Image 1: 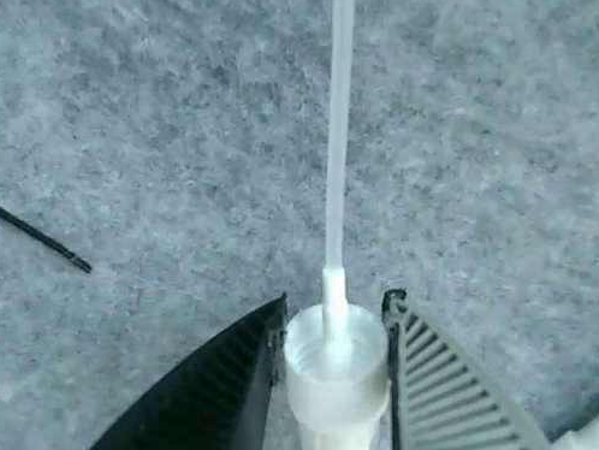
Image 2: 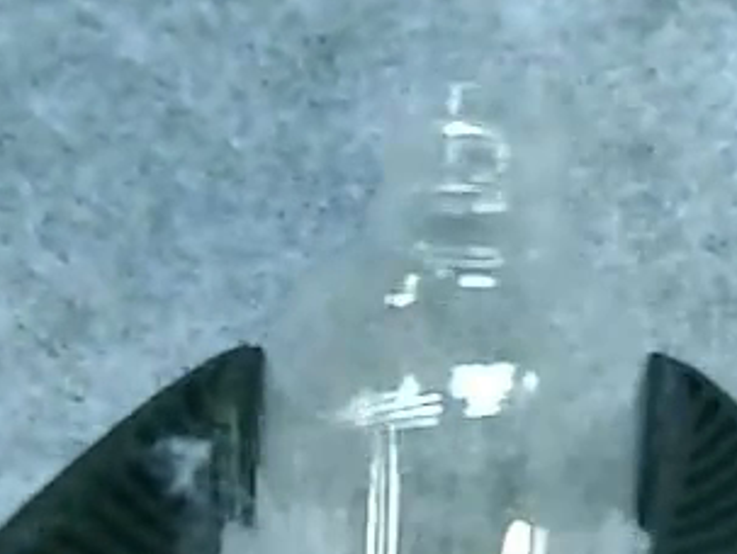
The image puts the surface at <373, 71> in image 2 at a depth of 4.9 in.
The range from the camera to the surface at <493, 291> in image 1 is 5.6 in.
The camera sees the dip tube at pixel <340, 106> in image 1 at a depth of 5.1 in.
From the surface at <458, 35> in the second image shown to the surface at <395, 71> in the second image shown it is 0.3 in.
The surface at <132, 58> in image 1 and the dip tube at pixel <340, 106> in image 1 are 1.9 in apart.
